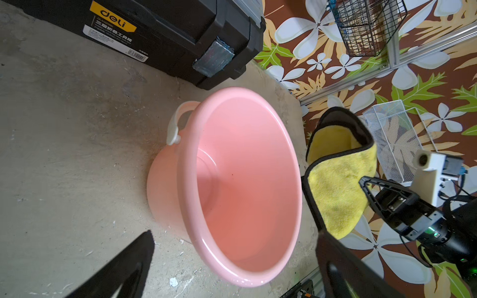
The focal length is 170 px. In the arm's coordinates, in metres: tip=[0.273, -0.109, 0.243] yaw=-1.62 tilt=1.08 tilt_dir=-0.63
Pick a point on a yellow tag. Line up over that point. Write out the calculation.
Yellow tag: pixel (97, 10)
Spot straight below the gripper: (184, 232)
Offset right in the image ≈ -0.100 m
Offset up in the image ≈ 0.244 m
Image right, in the arm's axes = (cos(yaw), sin(yaw)) = (cos(-1.62), sin(-1.62)) = (-0.049, -0.999)
Image up, in the arm's axes = (-sin(yaw), cos(yaw)) = (0.999, -0.049)
Move = offset right × image right + offset up × image up = -0.100 × (-0.049, -0.999) + 0.244 × (0.999, -0.049) = (0.249, 0.088) m
Goal = tip + move = (0.273, -0.109) + (0.249, 0.088) = (0.522, -0.021) m
Length of the move = √(0.249² + 0.088²) = 0.264 m
Lined up before the move (within 0.02 m)? 0.264 ≥ 0.02, so no
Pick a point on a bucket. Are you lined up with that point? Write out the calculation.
Bucket: pixel (224, 183)
Spot straight below the gripper: (184, 232)
Offset right in the image ≈ 0.164 m
Offset up in the image ≈ 0.070 m
Image right, in the arm's axes = (cos(yaw), sin(yaw)) = (cos(-1.62), sin(-1.62)) = (-0.049, -0.999)
Image up, in the arm's axes = (-sin(yaw), cos(yaw)) = (0.999, -0.049)
Move = offset right × image right + offset up × image up = 0.164 × (-0.049, -0.999) + 0.070 × (0.999, -0.049) = (0.062, -0.167) m
Goal = tip + move = (0.273, -0.109) + (0.062, -0.167) = (0.335, -0.276) m
Length of the move = √(0.062² + (-0.167)²) = 0.178 m
Lined up (within 0.02 m)? 0.178 ≥ 0.02, so no
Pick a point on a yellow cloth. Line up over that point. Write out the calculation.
Yellow cloth: pixel (333, 177)
Spot straight below the gripper: (184, 232)
Offset right in the image ≈ 0.269 m
Offset up in the image ≈ 0.072 m
Image right, in the arm's axes = (cos(yaw), sin(yaw)) = (cos(-1.62), sin(-1.62)) = (-0.049, -0.999)
Image up, in the arm's axes = (-sin(yaw), cos(yaw)) = (0.999, -0.049)
Move = offset right × image right + offset up × image up = 0.269 × (-0.049, -0.999) + 0.072 × (0.999, -0.049) = (0.059, -0.272) m
Goal = tip + move = (0.273, -0.109) + (0.059, -0.272) = (0.332, -0.381) m
Length of the move = √(0.059² + (-0.272)²) = 0.278 m
Lined up before the move (within 0.02 m)? 0.278 ≥ 0.02, so no
